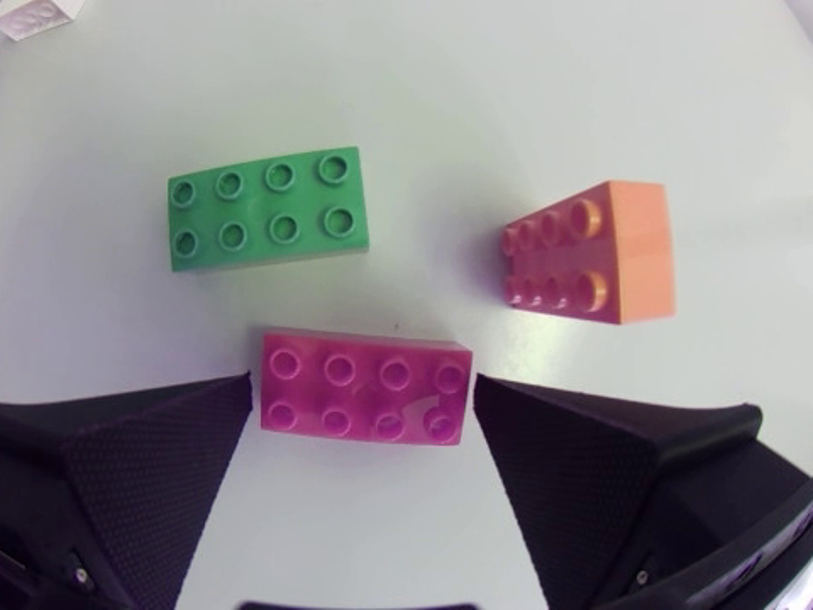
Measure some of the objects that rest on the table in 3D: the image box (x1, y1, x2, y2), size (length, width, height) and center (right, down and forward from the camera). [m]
1. orange toy brick: [501, 181, 674, 324], [0.030, 0.024, 0.063], [0.047, -0.013, 0.104] m

